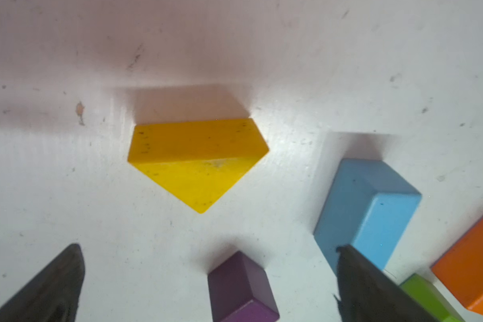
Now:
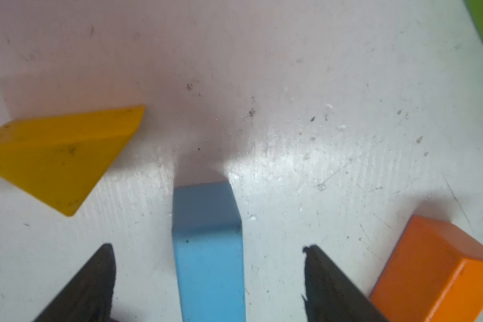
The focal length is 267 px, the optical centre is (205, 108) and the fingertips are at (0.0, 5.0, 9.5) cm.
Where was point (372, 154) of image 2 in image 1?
out of view
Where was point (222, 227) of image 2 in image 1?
[406, 191]
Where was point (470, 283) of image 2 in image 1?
out of view
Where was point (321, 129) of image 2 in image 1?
[463, 134]
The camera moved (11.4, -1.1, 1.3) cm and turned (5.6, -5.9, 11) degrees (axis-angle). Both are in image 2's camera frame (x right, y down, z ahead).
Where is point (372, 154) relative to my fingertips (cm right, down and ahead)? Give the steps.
Same point in image 1: out of view, so can't triangulate
Estimated depth ~ 13.4 cm
Right of the camera = (x - centre x) * depth / focal length = (372 - 205) * 13.4 / 267 = 8.4 cm
Down from the camera = (y - centre y) * depth / focal length = (154 - 108) * 13.4 / 267 = 2.3 cm
Offset = (right, down, depth) - fingertips = (8.4, 2.3, 13.4) - (0.0, 5.0, 9.5) = (8.4, -2.7, 3.9) cm
Between the fingers? no
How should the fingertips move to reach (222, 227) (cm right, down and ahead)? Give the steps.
Same point in image 1: (406, 191)
Lens distortion: small
Corrected for the turn = (406, 191) rotated by (-5.6, 5.9, -11) degrees = (477, 181)
Shift in x = 477 - 222 = 255 px
Pixels from centre = 477 - 205 = 272 px
Depth = (focal length * move right - pixels from centre * move ahead) / shift = (267 * 11.4 - 272 * 1.3) / 255 = (3043.8 - 353.6) / 255 = 2690.2 / 255 = 10.5 cm
Right of the camera ~ 0.7 cm
Down from the camera ~ 4.4 cm
Offset = (right, down, depth) - fingertips = (0.7, 4.4, 10.5) - (0.0, 5.0, 9.5) = (0.7, -0.6, 1.0) cm
Between the fingers? maybe
